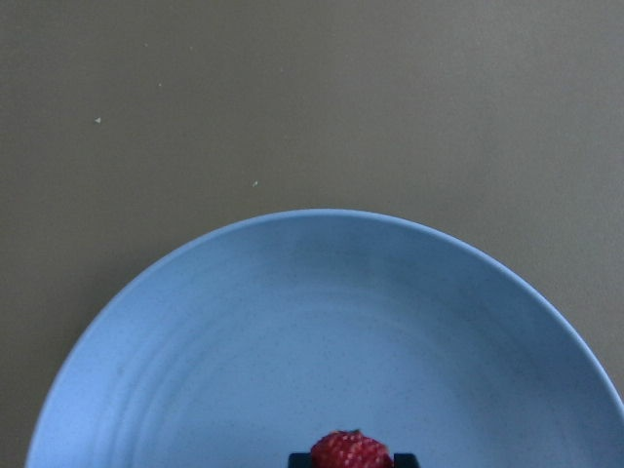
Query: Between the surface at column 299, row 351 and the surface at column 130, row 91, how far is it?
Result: 15.1 cm
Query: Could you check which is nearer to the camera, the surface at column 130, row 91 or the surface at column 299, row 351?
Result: the surface at column 299, row 351
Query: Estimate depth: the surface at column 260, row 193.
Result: 20.9 cm
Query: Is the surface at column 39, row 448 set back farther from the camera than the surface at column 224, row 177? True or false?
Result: false
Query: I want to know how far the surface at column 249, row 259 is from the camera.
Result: 18.8 cm
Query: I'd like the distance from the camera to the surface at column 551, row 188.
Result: 19.6 cm
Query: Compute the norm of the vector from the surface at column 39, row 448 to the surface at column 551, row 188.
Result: 23.2 cm
